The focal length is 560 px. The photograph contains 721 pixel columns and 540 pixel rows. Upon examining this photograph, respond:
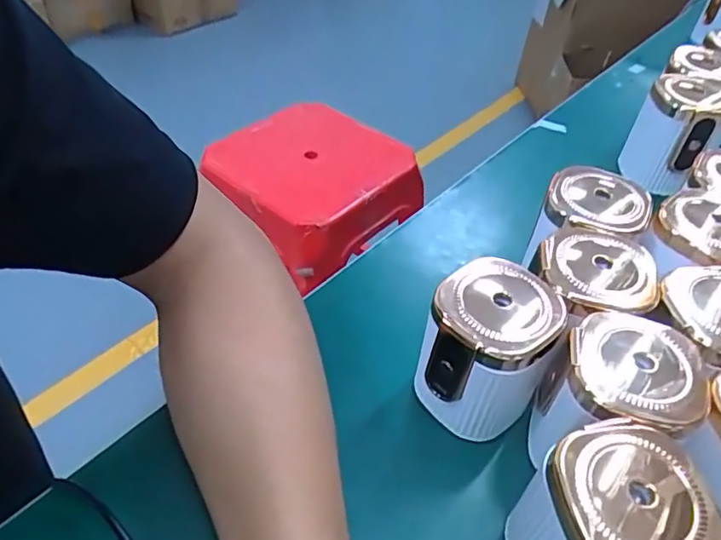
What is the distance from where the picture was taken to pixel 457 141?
1.796 meters

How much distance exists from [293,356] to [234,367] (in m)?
0.026

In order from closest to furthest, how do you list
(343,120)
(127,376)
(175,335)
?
1. (175,335)
2. (343,120)
3. (127,376)

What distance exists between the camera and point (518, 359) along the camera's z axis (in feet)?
0.779

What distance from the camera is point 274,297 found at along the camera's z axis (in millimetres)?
272

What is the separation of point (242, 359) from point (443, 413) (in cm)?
10.8

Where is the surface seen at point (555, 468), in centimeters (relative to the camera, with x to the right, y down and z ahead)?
(7.3, 7.4, 21.1)

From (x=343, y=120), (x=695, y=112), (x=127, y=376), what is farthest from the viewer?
(x=127, y=376)

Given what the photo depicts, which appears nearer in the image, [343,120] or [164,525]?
[164,525]

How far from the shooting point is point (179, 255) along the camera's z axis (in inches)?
10.38

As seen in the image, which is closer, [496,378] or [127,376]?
[496,378]

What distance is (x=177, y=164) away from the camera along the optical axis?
27.7cm

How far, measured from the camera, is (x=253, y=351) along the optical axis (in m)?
0.248

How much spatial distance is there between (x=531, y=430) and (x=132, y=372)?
41.87 inches

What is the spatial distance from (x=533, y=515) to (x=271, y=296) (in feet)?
0.492

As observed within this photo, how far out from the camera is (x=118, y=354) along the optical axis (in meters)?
1.168

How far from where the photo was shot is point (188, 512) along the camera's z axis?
0.834 feet

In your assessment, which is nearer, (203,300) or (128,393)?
(203,300)

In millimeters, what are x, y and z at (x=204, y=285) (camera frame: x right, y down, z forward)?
(-72, 7, 262)

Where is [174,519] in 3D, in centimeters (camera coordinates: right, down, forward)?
(-8.3, 11.0, 25.0)

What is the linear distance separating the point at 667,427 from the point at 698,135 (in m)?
0.276

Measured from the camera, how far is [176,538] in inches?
9.53
